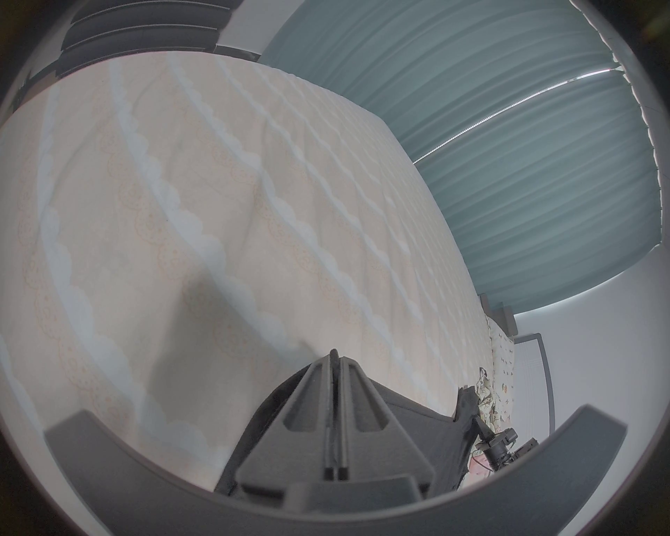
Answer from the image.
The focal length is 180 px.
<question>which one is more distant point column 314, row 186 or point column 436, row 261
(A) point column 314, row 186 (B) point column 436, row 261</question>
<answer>(B) point column 436, row 261</answer>
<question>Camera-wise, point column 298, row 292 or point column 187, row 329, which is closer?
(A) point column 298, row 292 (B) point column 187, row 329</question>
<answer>(B) point column 187, row 329</answer>
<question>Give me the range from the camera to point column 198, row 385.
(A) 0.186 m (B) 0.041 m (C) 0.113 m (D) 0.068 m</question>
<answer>(D) 0.068 m</answer>
